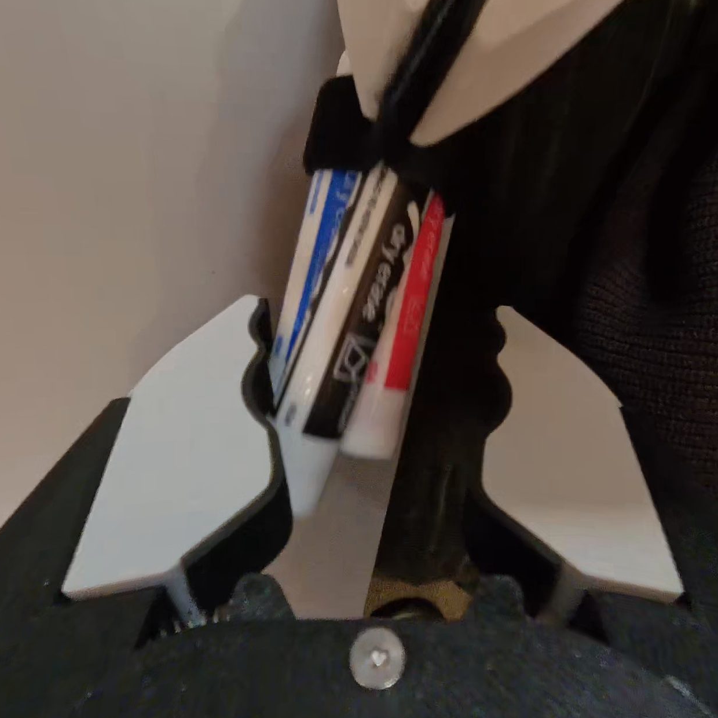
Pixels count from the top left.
The camera is separated from the spot at pixel x=706, y=584 by 0.059 m.
The depth of the spot at pixel x=74, y=80 is 0.145 m.
In this photo, of the spot at pixel x=367, y=382 and the spot at pixel x=549, y=580, the one closer to the camera is the spot at pixel x=549, y=580.
Seen from the camera, the spot at pixel x=287, y=592 lies at a depth of 0.195 m.
